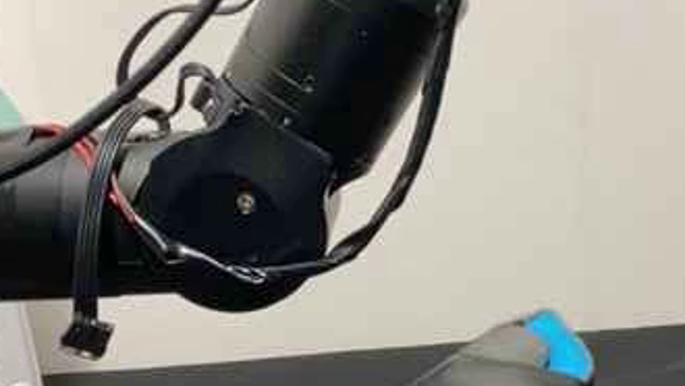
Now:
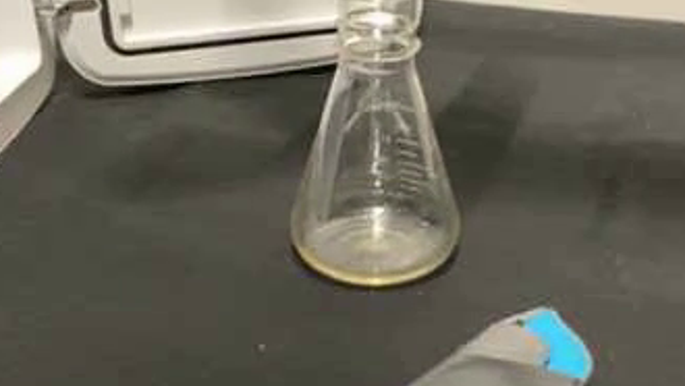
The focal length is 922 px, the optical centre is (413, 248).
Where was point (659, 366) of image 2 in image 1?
out of view
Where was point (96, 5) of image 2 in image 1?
out of view
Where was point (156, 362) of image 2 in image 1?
out of view
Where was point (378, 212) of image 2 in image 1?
out of view
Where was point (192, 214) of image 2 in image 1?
out of view
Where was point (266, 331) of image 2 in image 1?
out of view
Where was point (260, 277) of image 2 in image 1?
out of view
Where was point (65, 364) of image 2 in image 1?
out of view
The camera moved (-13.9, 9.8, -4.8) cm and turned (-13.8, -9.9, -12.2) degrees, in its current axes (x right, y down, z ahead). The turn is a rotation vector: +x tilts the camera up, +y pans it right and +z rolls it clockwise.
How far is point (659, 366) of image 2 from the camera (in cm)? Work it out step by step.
Same point in image 1: out of view, so can't triangulate
Depth by eye ≈ 37.2 cm
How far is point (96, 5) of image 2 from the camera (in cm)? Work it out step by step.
Same point in image 1: out of view, so can't triangulate
Depth by eye ≈ 58.5 cm
